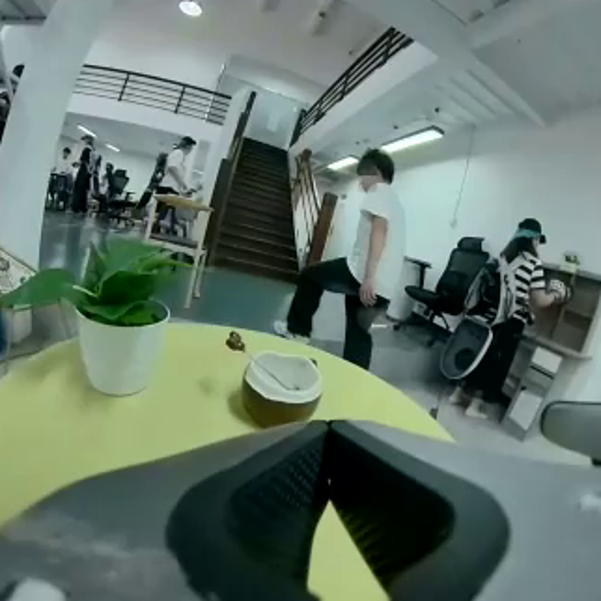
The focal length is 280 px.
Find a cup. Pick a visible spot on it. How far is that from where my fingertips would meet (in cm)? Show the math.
Where the fingertips would meet: at (335, 404), depth ≈ 11.0 cm
Cup: at (282, 385), depth ≈ 32.7 cm
Ahead = object depth − fingertip depth = 32.7 − 11.0 = 21.7 cm
Right of the fingertips ≈ -4.9 cm
Down from the fingertips ≈ 8.0 cm
Distance = √(ahead² + right² + down²) = √(21.7² + (-4.9)² + 8.0²) = 23.6 cm
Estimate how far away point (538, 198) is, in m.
2.057
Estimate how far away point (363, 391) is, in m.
0.457
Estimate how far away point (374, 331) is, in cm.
241.9
